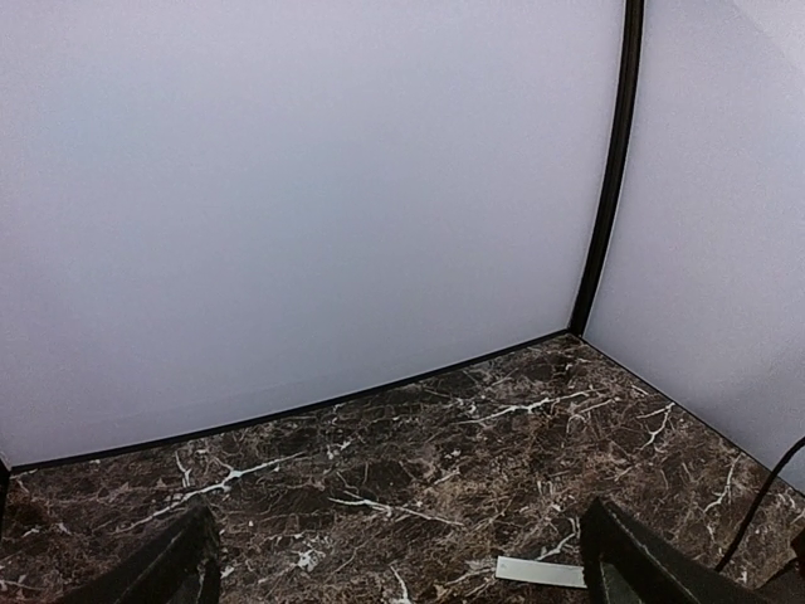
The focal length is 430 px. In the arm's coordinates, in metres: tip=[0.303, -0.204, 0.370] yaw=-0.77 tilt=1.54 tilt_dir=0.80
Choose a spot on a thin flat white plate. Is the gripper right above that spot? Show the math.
Thin flat white plate: pixel (541, 573)
Where the gripper would land: below the picture
Offset right in the picture ≈ 0.194 m
Offset up in the picture ≈ 0.177 m
Picture right, in the arm's axes = (cos(yaw), sin(yaw)) = (cos(-0.77), sin(-0.77)) = (0.718, -0.696)
Picture up, in the arm's axes = (-sin(yaw), cos(yaw)) = (0.696, 0.718)
Move = offset right × picture right + offset up × picture up = 0.194 × (0.718, -0.696) + 0.177 × (0.696, 0.718) = (0.262, -0.008) m
Target = tip + move = (0.303, -0.204) + (0.262, -0.008) = (0.565, -0.212) m
Distance to move = √(0.262² + (-0.008)²) = 0.262 m
Lined up (within 0.02 m)? 0.262 ≥ 0.02, so no
